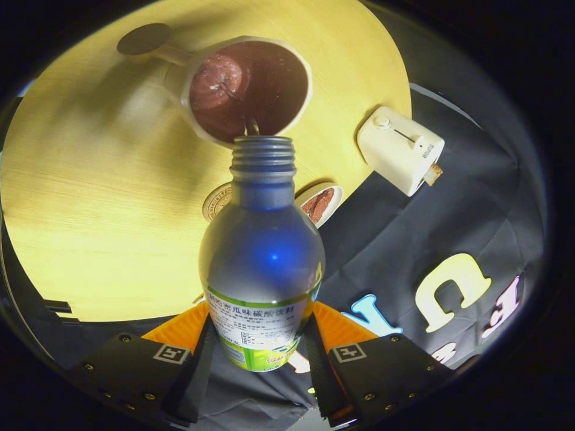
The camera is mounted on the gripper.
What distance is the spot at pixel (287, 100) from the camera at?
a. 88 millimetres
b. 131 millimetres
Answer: b
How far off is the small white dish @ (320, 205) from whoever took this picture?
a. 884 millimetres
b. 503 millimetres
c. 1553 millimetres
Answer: b
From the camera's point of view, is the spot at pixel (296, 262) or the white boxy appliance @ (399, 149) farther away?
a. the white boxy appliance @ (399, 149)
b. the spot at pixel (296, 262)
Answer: a
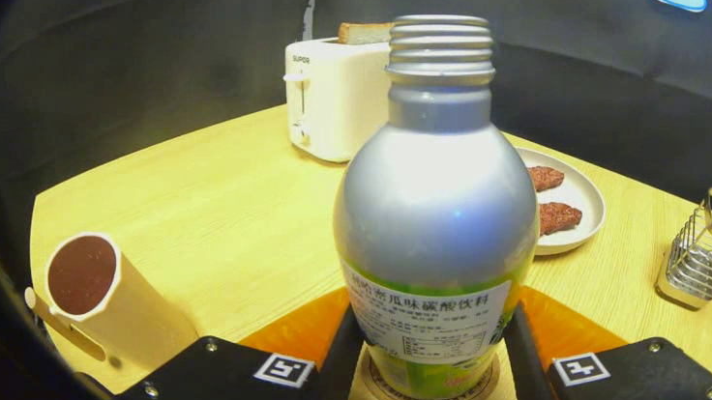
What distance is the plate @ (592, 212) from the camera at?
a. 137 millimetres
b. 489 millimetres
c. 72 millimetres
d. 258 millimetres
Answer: d
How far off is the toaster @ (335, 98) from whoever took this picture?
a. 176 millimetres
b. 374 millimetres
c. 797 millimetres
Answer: b
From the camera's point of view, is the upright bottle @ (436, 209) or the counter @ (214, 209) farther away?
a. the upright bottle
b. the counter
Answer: b
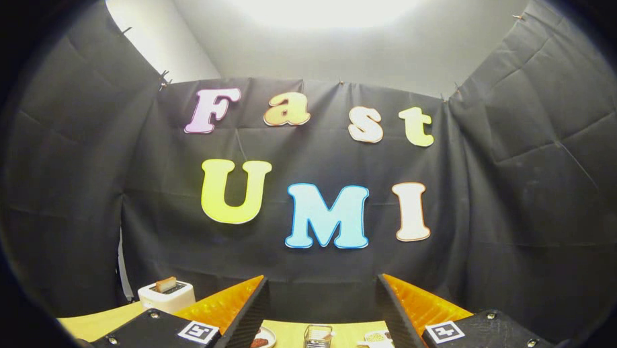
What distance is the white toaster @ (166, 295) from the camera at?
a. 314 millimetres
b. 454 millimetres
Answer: b
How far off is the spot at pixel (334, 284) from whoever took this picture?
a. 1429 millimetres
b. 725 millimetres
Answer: b
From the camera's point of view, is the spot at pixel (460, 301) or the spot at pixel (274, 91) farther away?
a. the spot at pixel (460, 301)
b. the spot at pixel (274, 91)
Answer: b
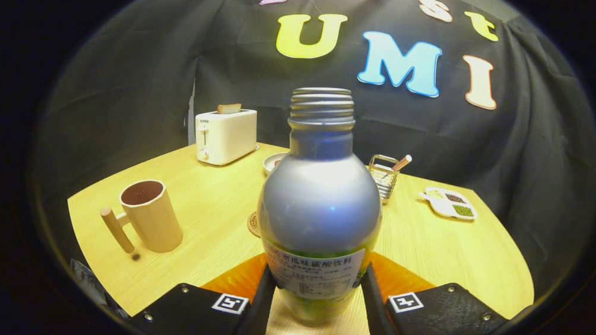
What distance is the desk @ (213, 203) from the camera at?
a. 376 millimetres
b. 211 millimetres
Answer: a
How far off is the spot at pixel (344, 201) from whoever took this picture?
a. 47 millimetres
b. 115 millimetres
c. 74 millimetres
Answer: c
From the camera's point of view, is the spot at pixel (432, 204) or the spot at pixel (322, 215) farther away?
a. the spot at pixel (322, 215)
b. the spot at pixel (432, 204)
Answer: b
